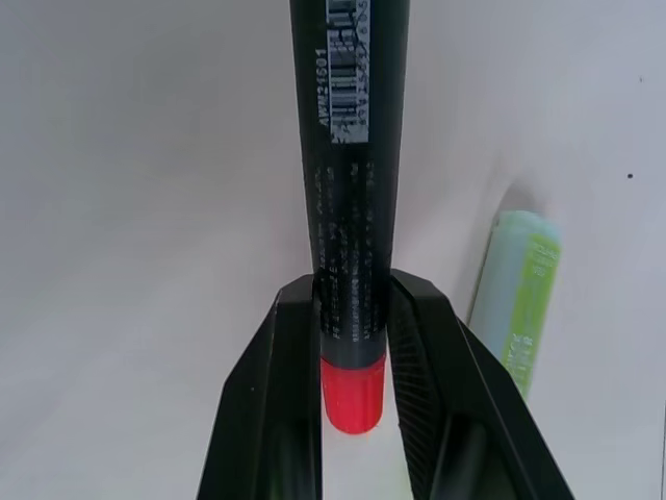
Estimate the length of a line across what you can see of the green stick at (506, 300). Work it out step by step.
Physical span ≈ 2.5 cm
Endpoints: (474, 293), (546, 309)
Apparent span = √((546 - 474)² + (309 - 293)²) = 74 px
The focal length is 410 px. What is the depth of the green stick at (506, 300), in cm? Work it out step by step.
Depth = focal length × physical span / apparent span = 410 × 2.5 / 74 = 13.9 cm
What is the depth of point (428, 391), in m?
0.064
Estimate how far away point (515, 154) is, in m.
0.139
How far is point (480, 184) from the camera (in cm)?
13.3
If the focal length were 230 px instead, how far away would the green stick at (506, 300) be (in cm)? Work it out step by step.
Depth = focal length × physical span / apparent span = 230 × 2.5 / 74 = 7.8 cm
